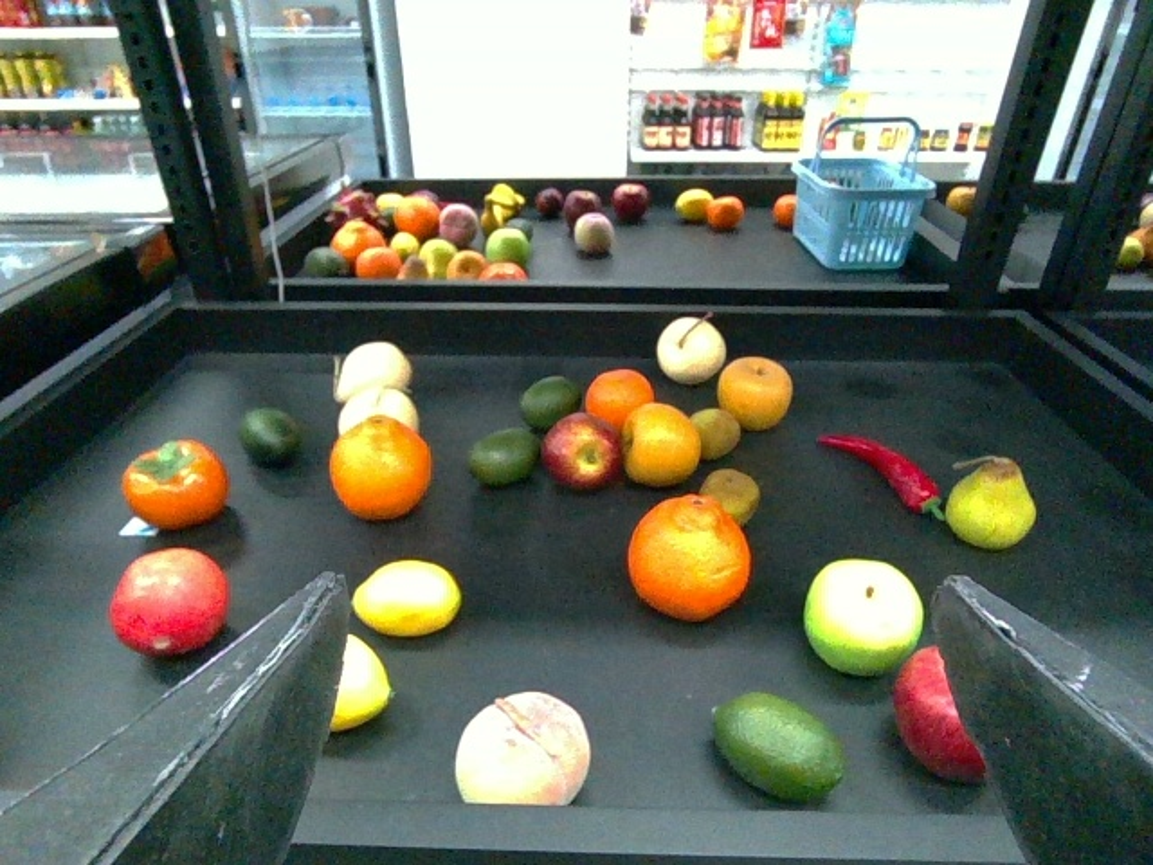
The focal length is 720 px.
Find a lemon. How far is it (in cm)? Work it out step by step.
Pixel: (409, 599)
Edges: (406, 559), (406, 635)
Size in the image = 635 - 559 = 76 px
True size: about 5.8 cm
Distance from the camera = focal length * true size / size in the image = 720 * 5.8 / 76 = 54.9 cm
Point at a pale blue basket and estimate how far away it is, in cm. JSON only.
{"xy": [858, 206], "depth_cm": 141.2}
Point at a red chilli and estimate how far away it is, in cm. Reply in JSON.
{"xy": [919, 491], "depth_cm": 70.1}
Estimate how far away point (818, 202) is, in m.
1.50
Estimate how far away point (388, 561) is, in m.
0.66
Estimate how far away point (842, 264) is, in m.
1.48
